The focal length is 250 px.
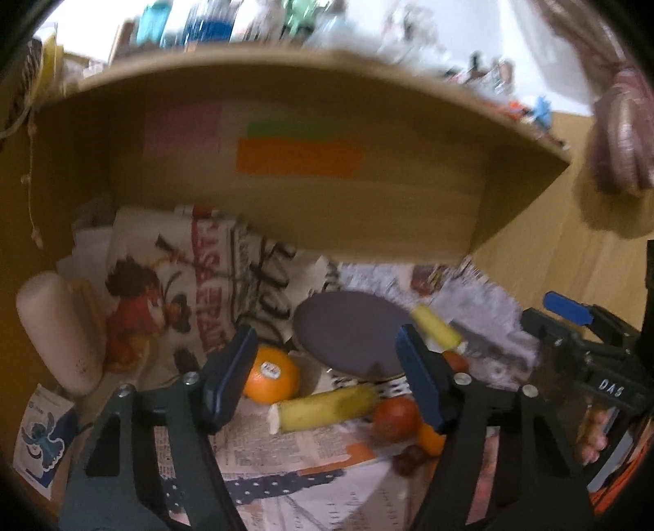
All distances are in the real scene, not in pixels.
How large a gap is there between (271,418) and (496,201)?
0.57 m

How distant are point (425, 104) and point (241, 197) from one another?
0.32 metres

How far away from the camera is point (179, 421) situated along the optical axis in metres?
0.05

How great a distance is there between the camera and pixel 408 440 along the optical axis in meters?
0.20

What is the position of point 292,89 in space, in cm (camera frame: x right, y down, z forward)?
(-4.6, -22.9, 27.1)

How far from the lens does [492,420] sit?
6.0cm

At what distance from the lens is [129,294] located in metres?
0.26

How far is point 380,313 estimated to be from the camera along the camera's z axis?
401 millimetres

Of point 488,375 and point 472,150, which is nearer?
point 488,375

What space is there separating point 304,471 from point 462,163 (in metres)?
0.57

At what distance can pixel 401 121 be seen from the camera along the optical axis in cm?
38.7

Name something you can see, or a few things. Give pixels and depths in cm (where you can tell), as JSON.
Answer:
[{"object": "dark round plate", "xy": [352, 327], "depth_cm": 36.9}, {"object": "wooden shelf", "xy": [311, 78], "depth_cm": 20.3}, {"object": "cream cylinder", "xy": [57, 331]}, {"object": "tied curtain", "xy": [621, 135]}]

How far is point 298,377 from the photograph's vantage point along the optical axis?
24.3cm

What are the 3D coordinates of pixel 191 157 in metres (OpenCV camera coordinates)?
(-0.227, -0.178, 0.349)

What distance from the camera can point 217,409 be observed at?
0.07m

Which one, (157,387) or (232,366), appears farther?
(157,387)

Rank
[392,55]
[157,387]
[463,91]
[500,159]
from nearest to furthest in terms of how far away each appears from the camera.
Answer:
[392,55], [463,91], [157,387], [500,159]

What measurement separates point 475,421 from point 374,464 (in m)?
0.19
